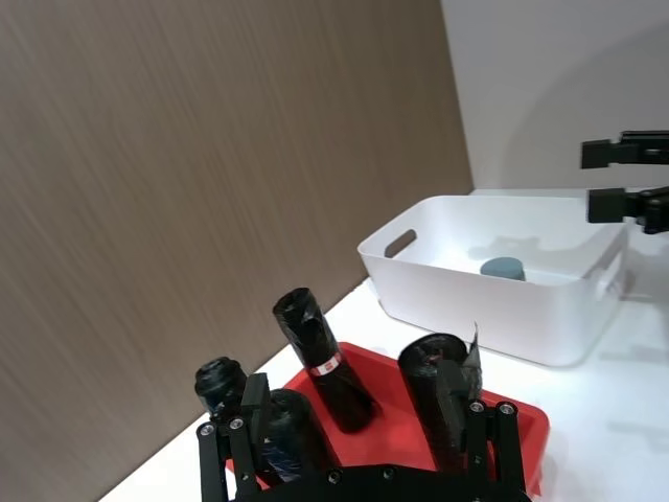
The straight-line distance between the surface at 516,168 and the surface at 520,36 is 260 millimetres.
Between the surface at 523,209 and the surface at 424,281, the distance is 203 millimetres.
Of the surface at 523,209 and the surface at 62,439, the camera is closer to the surface at 62,439.
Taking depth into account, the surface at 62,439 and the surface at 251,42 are 524 millimetres apart.
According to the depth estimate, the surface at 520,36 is 762 millimetres from the camera.
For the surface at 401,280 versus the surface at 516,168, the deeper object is the surface at 516,168.
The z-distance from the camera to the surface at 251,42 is 546 millimetres.
